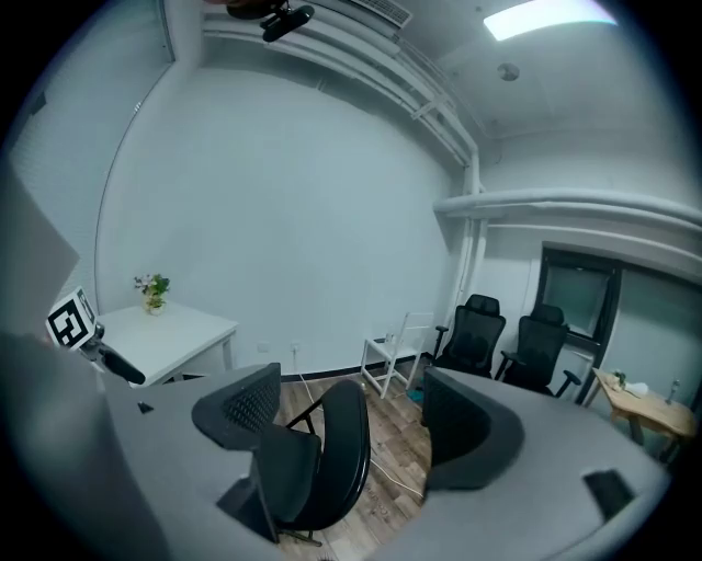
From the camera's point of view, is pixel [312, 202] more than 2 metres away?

No

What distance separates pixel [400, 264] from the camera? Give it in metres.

Its depth is about 1.71 metres.

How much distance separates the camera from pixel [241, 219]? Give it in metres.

About 0.97 metres from the camera.

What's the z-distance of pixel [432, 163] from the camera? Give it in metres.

About 1.72 metres from the camera.

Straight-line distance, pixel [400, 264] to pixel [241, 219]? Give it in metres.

Approximately 1.49 metres.

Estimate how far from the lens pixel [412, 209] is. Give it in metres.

Pixel [412, 209] sits about 1.67 metres away.

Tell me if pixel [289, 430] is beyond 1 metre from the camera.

No

